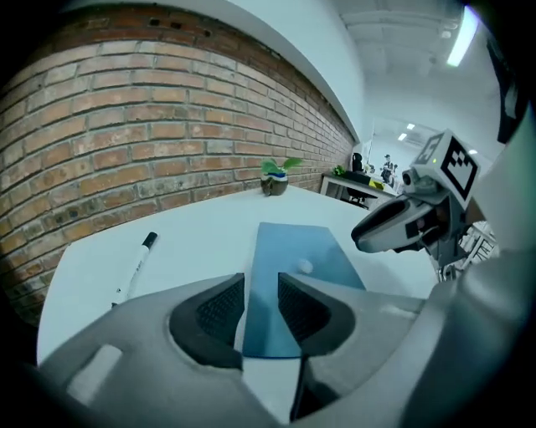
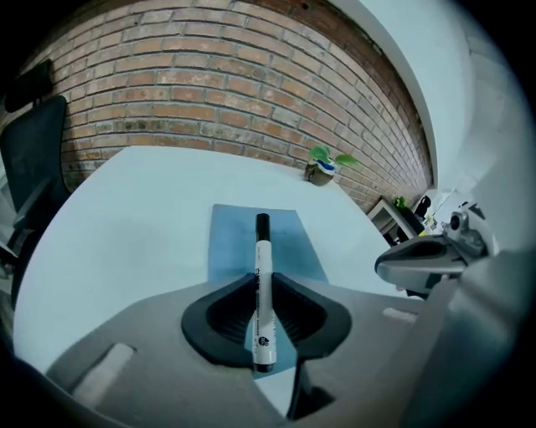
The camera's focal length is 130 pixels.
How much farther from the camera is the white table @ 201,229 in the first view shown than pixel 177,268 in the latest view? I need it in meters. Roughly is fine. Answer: 0.12 m.
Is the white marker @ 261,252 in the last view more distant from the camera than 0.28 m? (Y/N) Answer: N.
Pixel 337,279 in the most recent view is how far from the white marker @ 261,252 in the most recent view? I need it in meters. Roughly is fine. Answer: Around 0.14 m.
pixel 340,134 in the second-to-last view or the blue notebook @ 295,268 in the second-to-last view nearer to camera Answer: The blue notebook @ 295,268 in the second-to-last view.
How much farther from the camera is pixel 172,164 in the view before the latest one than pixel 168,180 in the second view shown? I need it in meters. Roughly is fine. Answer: 0.14 m.
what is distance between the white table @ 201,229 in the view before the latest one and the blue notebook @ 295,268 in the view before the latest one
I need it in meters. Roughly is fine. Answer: Around 0.19 m.
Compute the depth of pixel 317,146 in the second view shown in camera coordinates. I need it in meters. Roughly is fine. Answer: Around 0.32 m.
